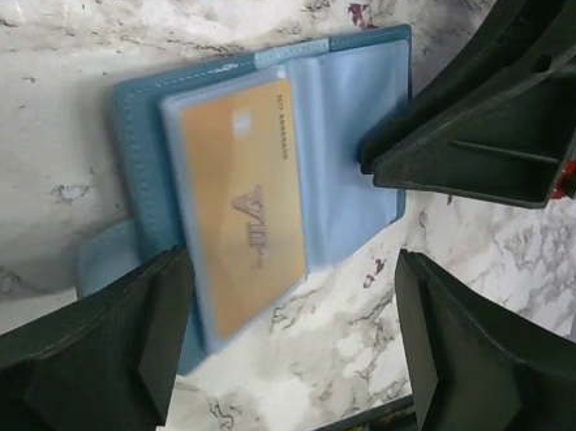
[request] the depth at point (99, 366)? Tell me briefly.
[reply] The camera is separated from point (99, 366) by 90 mm.
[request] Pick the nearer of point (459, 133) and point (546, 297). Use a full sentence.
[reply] When point (459, 133) and point (546, 297) are compared by distance to the camera, the closer is point (459, 133).
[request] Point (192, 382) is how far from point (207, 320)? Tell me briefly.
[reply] The straight-line distance between point (207, 320) and point (192, 382) is 37 mm.
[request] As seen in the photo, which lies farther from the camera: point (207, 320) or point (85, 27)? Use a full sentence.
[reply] Of point (207, 320) and point (85, 27), the one farther from the camera is point (207, 320).
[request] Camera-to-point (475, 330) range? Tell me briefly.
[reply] The camera depth at point (475, 330) is 85 mm.
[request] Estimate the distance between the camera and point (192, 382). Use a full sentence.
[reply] In this image, the depth of point (192, 382) is roughly 207 mm.
